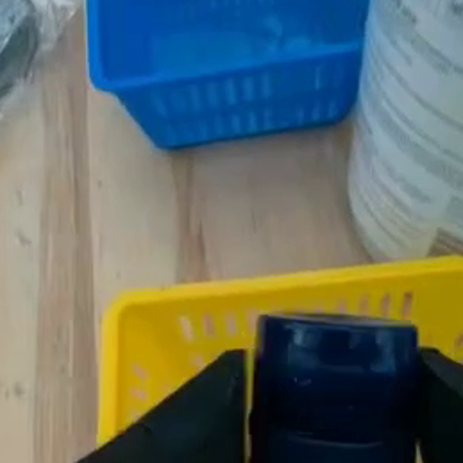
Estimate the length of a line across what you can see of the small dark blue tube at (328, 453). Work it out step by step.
Physical span ≈ 2.7 cm
Endpoints: (251, 453), (415, 453)
Span in the image = 415 - 251 = 164 px
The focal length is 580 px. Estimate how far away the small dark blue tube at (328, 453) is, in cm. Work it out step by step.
Distance = focal length · physical span / span in the image = 580 · 2.7 / 164 = 9.5 cm
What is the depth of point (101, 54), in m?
0.213
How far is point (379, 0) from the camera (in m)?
0.146
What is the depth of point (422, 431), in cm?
9.7
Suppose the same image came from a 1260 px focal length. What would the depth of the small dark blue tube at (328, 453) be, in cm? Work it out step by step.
Distance = focal length · physical span / span in the image = 1260 · 2.7 / 164 = 20.7 cm
